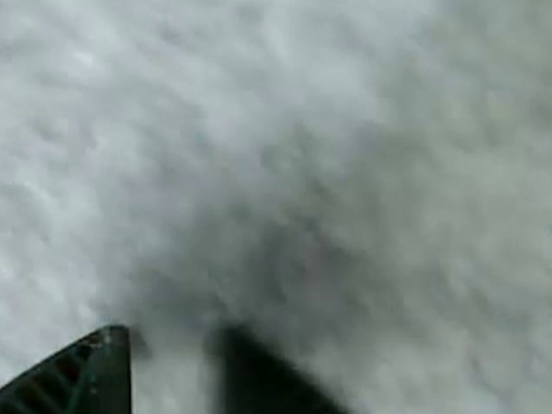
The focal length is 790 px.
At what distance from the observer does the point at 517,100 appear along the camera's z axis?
0.376 ft

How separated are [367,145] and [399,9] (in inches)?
0.74

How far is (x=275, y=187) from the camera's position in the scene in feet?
0.377

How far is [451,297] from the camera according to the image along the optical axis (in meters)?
0.128

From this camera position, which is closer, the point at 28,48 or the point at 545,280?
the point at 28,48

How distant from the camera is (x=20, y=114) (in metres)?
0.105

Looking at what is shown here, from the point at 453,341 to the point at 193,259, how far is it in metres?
0.044

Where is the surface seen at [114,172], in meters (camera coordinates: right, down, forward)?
(-0.023, -0.005, 0.111)

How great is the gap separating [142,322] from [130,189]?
22 millimetres

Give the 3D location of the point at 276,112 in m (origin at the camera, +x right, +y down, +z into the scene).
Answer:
(0.000, -0.013, 0.110)

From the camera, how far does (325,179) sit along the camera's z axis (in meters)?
0.115

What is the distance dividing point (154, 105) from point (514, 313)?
6.5cm

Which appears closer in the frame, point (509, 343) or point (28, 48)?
point (28, 48)

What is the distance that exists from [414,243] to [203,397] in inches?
1.63

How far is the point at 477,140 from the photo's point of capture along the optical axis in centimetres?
11.6

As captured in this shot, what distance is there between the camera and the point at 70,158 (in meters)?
0.109

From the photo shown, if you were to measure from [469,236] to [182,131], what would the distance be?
1.80 inches

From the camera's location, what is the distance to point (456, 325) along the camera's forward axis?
130 millimetres

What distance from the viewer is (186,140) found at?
110 mm

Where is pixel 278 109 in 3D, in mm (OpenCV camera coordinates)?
(0, -13, 110)
